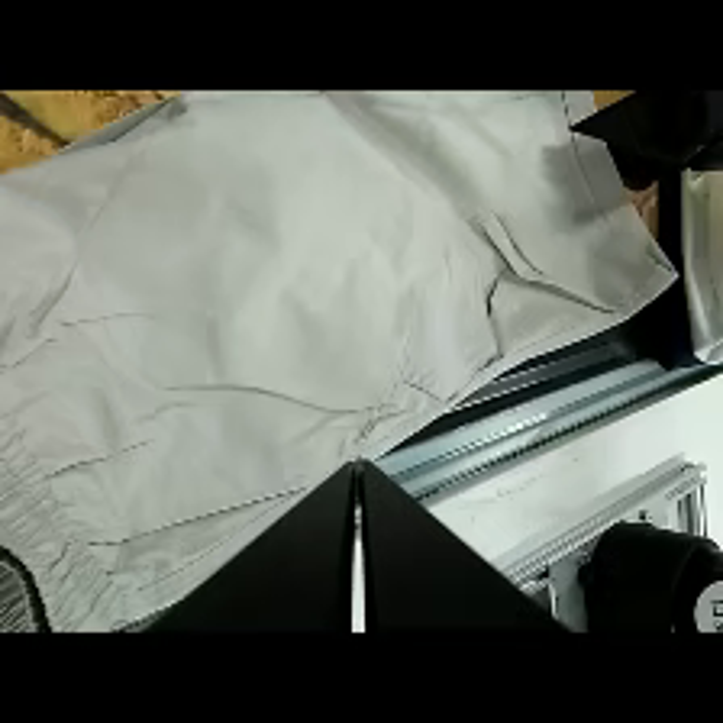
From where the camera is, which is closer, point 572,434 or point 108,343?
point 108,343

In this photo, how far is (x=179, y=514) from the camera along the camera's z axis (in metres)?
0.394

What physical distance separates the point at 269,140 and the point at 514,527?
13.56 inches

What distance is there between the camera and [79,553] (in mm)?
361

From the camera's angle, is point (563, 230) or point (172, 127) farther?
point (563, 230)

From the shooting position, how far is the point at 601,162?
61.3 centimetres

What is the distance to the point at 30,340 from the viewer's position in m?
0.339

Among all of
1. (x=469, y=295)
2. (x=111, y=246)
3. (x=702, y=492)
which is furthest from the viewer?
(x=702, y=492)

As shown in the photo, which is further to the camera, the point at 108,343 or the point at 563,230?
the point at 563,230

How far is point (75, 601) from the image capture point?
1.185 feet

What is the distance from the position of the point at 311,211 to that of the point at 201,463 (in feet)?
0.499

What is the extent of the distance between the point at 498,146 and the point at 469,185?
0.131 ft

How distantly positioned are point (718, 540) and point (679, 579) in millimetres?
252

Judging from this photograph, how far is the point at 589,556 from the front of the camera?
653mm

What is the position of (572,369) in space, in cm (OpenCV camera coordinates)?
(19.1, -0.4, 62.7)

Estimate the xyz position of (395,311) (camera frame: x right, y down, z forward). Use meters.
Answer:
(0.036, -0.039, 0.484)

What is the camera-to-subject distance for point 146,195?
0.370 m

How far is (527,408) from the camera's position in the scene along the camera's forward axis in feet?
1.939

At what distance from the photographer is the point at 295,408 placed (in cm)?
43.6

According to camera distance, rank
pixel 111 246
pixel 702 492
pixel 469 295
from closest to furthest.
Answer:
pixel 111 246, pixel 469 295, pixel 702 492

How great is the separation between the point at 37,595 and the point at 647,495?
55.3cm

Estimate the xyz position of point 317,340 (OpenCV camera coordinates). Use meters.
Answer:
(-0.011, -0.019, 0.444)

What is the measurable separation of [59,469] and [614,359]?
48.5 cm
